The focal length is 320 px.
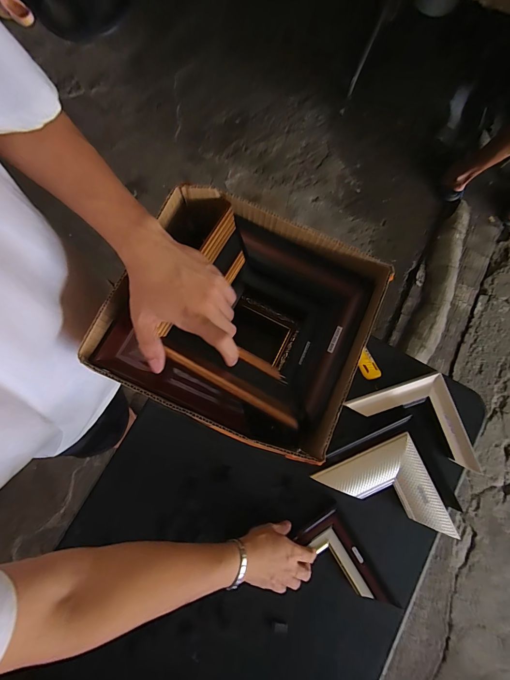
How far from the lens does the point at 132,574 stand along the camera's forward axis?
33.0cm

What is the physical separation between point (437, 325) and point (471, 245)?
0.445 meters

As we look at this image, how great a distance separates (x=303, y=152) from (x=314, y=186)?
0.167 metres

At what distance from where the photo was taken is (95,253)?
1.508 ft

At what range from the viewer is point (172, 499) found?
575mm

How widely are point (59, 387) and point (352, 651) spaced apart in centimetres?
68.5

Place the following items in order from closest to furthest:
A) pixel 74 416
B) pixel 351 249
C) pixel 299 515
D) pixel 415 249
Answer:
pixel 351 249 → pixel 74 416 → pixel 299 515 → pixel 415 249

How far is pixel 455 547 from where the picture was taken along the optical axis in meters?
1.232

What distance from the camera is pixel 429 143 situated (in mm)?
1544

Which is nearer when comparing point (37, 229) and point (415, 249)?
point (37, 229)

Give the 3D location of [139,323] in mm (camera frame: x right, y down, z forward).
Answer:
(-120, -17, 330)

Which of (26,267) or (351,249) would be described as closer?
(26,267)

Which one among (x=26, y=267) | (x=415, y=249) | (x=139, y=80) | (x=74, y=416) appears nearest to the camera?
(x=26, y=267)

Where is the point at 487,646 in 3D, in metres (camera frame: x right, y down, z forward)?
(0.867, 1.141, 1.182)

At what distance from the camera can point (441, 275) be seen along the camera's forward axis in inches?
55.81

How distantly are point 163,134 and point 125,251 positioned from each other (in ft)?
5.458

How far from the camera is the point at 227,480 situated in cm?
59.4

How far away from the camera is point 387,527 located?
0.566m

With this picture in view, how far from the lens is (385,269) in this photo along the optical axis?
37.1 cm

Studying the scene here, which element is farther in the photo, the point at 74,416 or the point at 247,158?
the point at 247,158

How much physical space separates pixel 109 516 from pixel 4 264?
45.2 cm

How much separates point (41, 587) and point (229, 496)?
0.357 m

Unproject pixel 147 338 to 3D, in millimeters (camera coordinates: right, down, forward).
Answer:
(-112, -2, 330)
